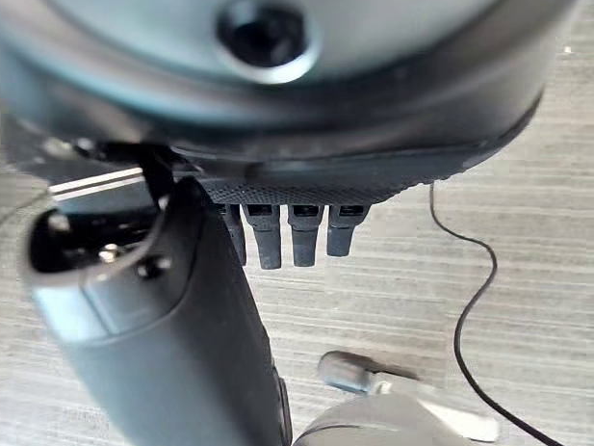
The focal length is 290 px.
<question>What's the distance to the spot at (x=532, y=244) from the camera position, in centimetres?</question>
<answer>62.0 centimetres.</answer>
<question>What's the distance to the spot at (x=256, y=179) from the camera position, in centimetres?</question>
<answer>6.9 centimetres.</answer>
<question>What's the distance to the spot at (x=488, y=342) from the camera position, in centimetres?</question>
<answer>59.7 centimetres.</answer>
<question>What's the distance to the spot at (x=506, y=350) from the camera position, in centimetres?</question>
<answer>59.0 centimetres.</answer>
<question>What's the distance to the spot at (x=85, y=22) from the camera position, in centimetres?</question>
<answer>4.1 centimetres.</answer>
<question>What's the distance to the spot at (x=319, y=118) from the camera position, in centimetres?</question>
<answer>5.6 centimetres.</answer>
